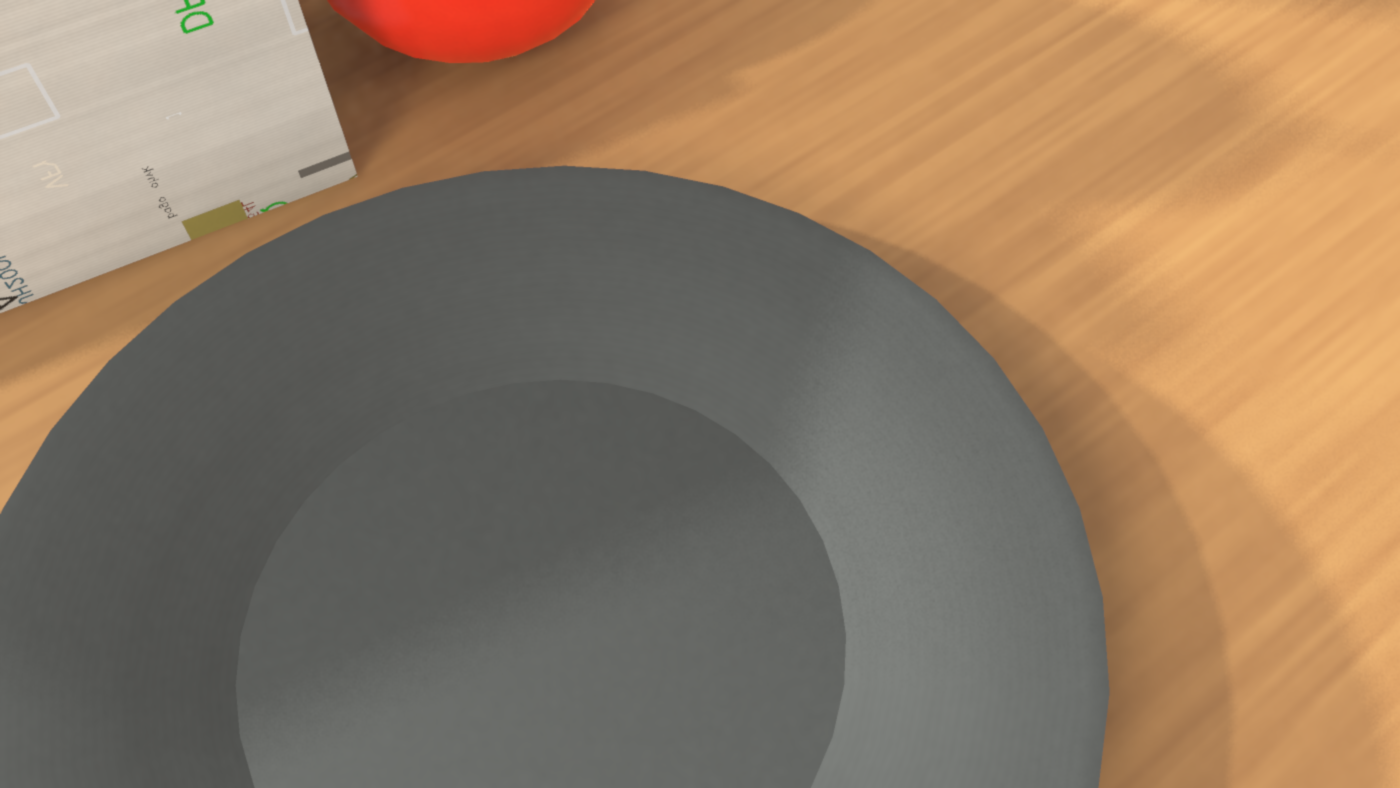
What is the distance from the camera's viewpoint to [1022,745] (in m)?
0.198

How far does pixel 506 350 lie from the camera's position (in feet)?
0.812

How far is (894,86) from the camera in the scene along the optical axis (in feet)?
0.954

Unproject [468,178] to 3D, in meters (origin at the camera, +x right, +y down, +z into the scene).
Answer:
(-0.043, -0.040, 0.253)

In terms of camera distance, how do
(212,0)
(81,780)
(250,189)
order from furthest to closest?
(250,189)
(212,0)
(81,780)

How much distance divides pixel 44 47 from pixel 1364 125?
0.254 m

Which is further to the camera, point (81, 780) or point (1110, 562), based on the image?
point (1110, 562)

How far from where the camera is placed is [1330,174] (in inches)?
10.88

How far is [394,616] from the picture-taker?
8.77 inches

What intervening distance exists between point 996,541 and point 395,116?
0.156 m

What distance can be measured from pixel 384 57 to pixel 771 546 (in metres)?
0.146

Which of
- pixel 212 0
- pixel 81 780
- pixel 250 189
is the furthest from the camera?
pixel 250 189

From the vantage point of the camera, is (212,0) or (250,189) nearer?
(212,0)

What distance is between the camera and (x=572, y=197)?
0.252 m

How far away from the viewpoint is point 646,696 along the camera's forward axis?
0.215 m

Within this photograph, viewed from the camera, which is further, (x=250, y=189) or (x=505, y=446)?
(x=250, y=189)

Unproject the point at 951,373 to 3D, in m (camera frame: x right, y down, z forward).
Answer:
(0.043, -0.004, 0.231)

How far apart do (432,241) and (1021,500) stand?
115mm

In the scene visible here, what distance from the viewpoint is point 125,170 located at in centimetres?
24.9

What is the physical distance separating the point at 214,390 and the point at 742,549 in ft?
0.314

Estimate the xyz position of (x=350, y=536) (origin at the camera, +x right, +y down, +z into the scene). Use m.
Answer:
(-0.060, 0.024, 0.231)

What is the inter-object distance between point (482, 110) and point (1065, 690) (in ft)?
0.556

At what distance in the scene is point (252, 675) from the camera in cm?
21.8
